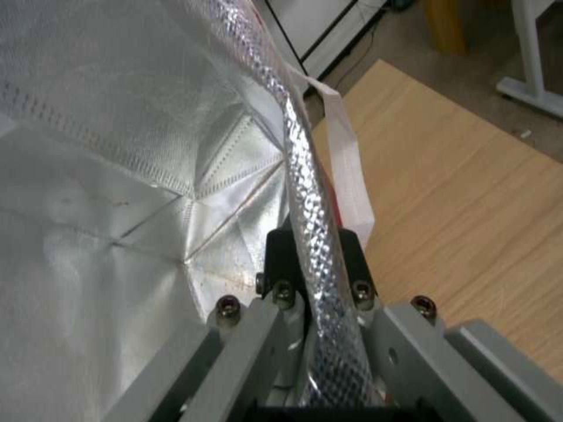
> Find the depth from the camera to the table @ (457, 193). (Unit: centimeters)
I'd say 35.7 cm.
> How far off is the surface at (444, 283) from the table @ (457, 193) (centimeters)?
About 9.8 cm apart.
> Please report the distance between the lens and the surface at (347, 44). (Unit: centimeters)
About 267.1 cm from the camera.
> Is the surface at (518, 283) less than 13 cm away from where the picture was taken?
Nope
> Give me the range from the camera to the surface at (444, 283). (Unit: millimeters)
Approximately 314 mm.
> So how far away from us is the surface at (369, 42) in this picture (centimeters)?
Its depth is about 251.0 cm.
